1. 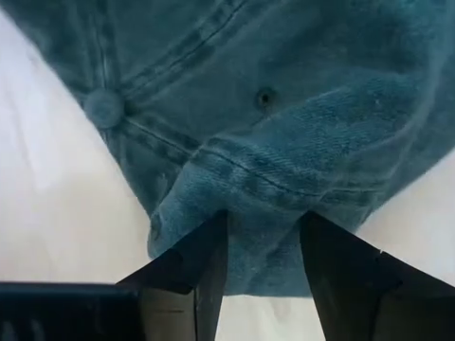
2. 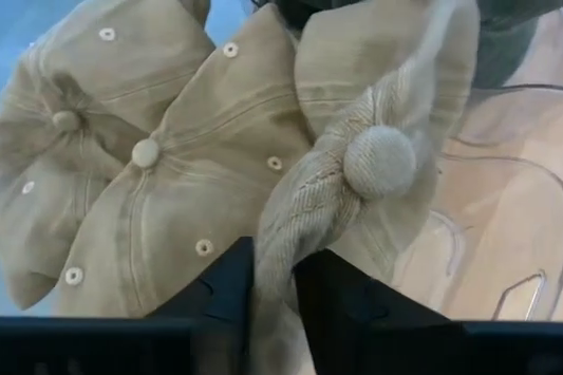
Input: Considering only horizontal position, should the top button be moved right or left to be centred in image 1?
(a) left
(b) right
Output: b
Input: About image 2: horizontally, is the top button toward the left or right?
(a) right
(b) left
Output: a
